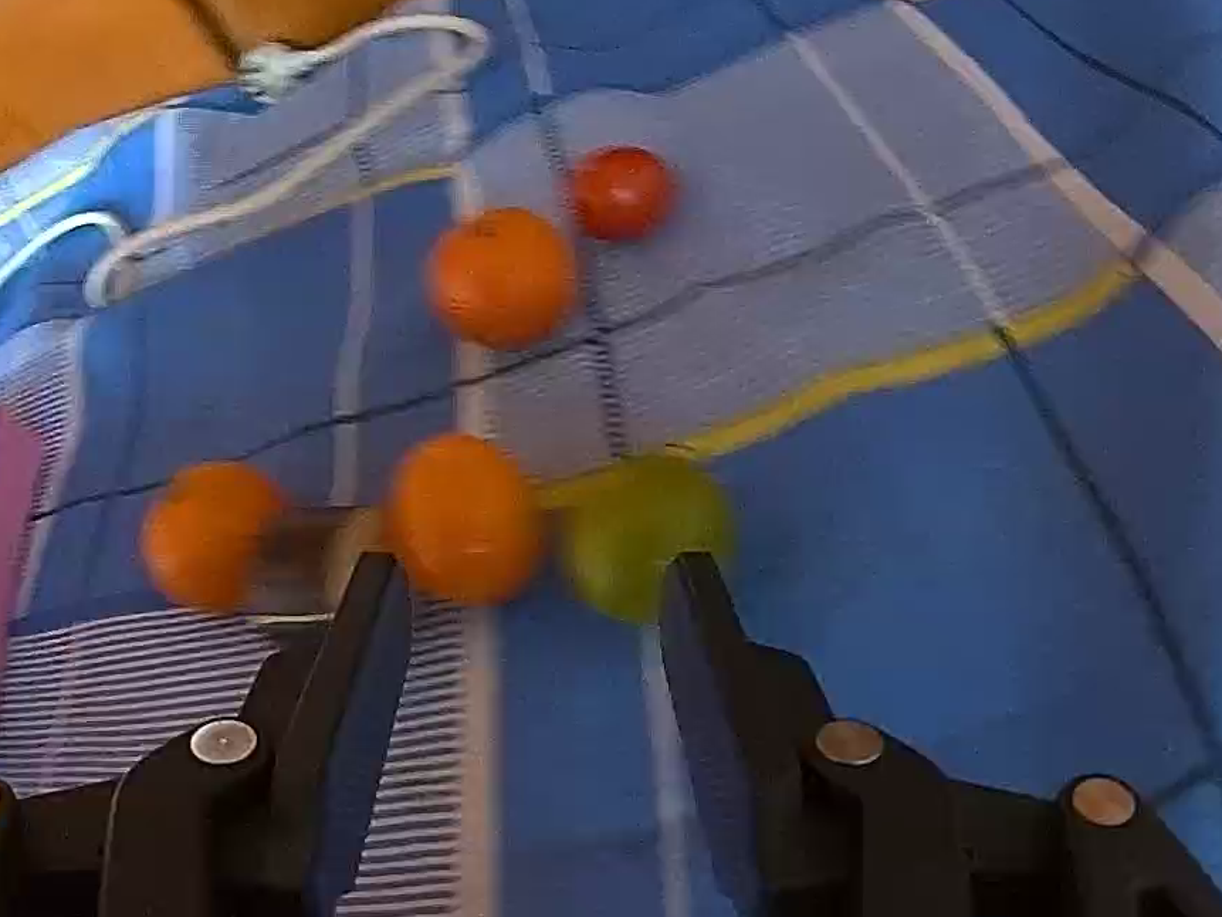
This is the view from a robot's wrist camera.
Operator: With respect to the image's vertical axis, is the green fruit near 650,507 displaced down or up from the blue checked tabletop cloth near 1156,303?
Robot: Down.
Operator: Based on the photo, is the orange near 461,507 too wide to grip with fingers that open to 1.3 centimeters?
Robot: Yes.
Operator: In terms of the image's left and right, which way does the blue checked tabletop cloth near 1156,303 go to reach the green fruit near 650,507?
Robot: Left.
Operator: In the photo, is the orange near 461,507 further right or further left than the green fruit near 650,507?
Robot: Left.
